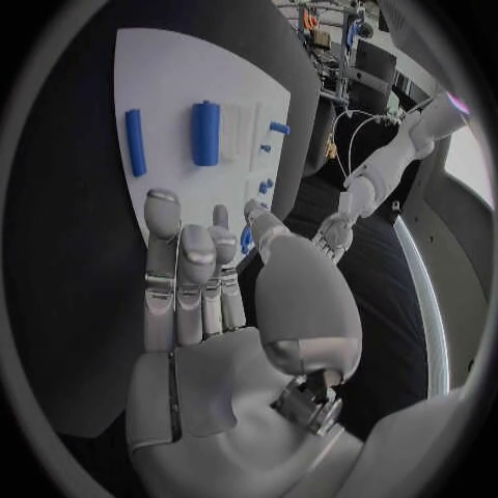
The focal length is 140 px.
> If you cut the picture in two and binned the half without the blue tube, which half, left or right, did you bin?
right
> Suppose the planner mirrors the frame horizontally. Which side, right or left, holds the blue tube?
right
